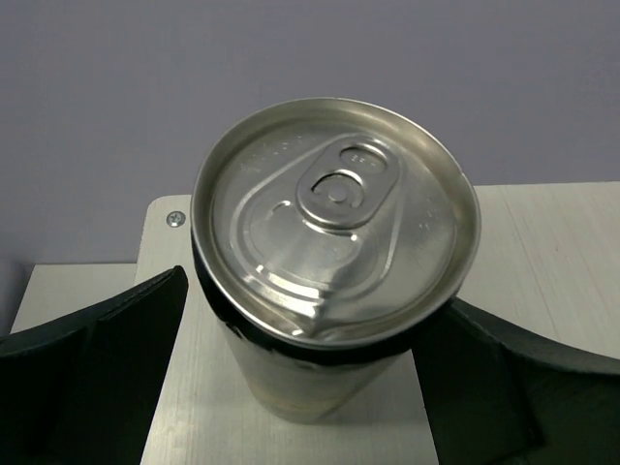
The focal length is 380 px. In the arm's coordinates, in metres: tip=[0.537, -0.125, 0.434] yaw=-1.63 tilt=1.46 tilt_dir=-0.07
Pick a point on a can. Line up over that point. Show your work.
Can: at (336, 215)
Going straight down, the gripper lands at: (293, 280)
Error right in the image ≈ 0.007 m
Error up in the image ≈ -0.025 m (measured in the arm's xy plane; from this camera angle, the point appears above the landing spot)
Image right, in the arm's axes = (cos(yaw), sin(yaw)) = (cos(-1.63), sin(-1.63)) = (-0.059, -0.998)
Image up, in the arm's axes = (-sin(yaw), cos(yaw)) = (0.998, -0.059)
Move = error right × image right + error up × image up = 0.007 × (-0.059, -0.998) + (-0.025) × (0.998, -0.059) = (-0.025, -0.006) m
Target = tip + move = (0.537, -0.125) + (-0.025, -0.006) = (0.512, -0.131) m
Length of the move = √((-0.025)² + (-0.006)²) = 0.026 m
Lined up already (within 0.02 m)? 0.026 ≥ 0.02, so no
